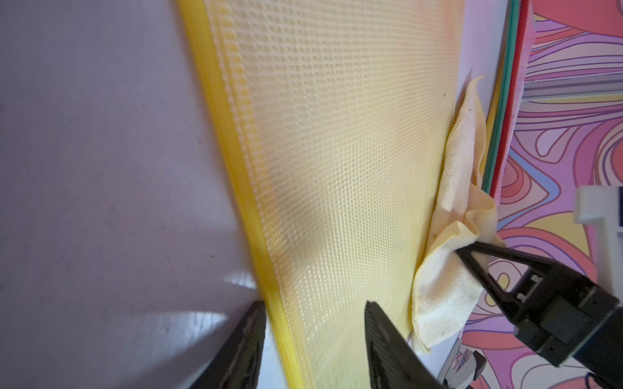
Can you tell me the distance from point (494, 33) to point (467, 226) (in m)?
0.234

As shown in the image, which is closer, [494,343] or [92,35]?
[92,35]

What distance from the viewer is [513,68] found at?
306 mm

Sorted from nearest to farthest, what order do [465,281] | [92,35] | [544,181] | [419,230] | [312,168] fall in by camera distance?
[92,35]
[312,168]
[419,230]
[465,281]
[544,181]

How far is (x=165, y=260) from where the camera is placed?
67mm

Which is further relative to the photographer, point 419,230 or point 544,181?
point 544,181

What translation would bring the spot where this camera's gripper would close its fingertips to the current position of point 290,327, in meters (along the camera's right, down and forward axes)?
(-0.010, 0.013, 0.014)

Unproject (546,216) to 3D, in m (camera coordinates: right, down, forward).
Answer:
(0.596, 0.058, 0.549)

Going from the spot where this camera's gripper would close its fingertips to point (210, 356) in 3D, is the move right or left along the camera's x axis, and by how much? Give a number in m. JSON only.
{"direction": "left", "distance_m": 0.039}

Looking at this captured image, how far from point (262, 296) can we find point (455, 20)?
0.749 ft

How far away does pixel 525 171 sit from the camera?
1.928ft

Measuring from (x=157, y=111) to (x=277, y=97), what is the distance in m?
0.036

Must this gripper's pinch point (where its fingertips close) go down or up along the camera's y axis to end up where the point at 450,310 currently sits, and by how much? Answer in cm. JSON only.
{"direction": "down", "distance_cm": 7.7}

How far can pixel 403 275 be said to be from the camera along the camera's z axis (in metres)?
0.203

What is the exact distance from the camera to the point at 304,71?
8.1 cm

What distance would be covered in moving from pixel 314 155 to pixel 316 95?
22mm

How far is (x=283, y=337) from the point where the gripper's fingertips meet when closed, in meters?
0.026

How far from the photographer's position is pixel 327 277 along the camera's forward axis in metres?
0.123

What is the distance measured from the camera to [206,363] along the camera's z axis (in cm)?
8.3

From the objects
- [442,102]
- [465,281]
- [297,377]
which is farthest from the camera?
[465,281]

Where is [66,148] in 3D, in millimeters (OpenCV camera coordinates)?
(-54, -9, 48)

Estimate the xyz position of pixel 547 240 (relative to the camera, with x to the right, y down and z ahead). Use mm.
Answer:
(590, 113, 541)

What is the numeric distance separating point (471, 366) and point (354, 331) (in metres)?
0.512

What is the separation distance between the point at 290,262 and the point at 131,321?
5.8 centimetres

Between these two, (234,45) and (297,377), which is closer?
(234,45)

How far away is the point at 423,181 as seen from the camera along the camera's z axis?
0.629ft

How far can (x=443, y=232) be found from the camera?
22.9 cm
